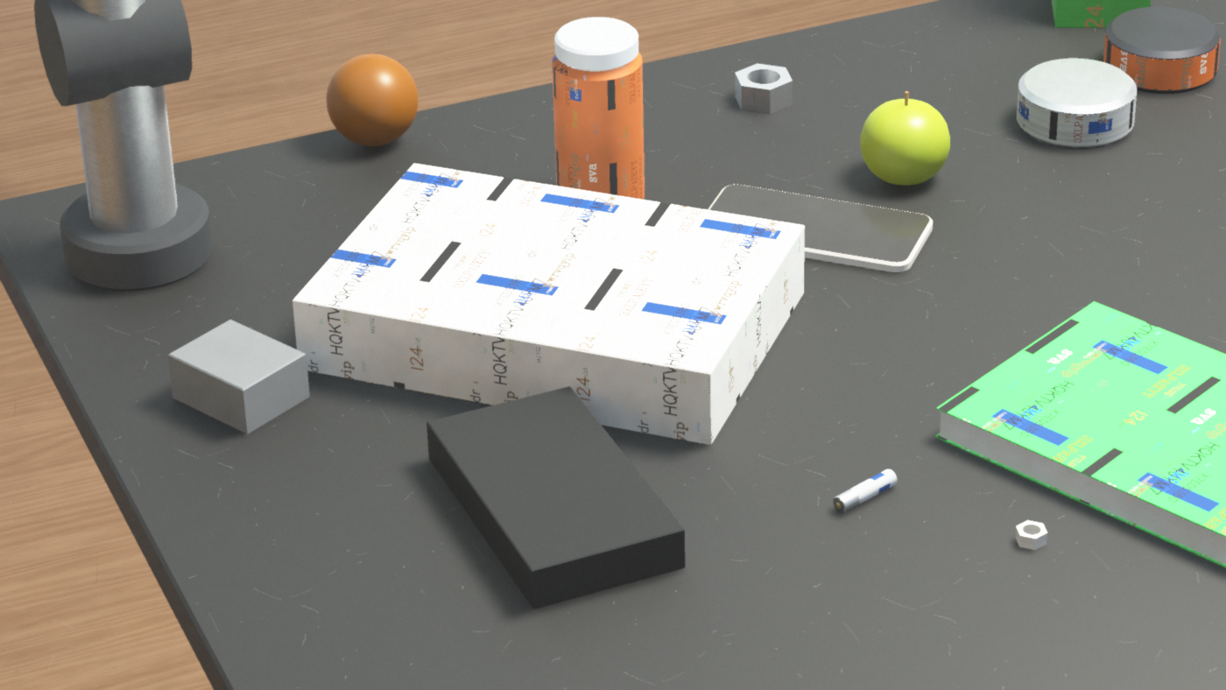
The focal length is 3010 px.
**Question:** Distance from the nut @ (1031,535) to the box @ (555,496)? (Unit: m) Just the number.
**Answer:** 0.28

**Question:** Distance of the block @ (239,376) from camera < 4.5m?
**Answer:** yep

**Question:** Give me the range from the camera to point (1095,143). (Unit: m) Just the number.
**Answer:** 2.16

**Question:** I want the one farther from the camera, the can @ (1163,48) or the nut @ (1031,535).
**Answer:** can

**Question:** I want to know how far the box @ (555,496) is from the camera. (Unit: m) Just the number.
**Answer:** 1.76

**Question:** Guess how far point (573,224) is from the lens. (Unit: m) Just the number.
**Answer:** 1.98

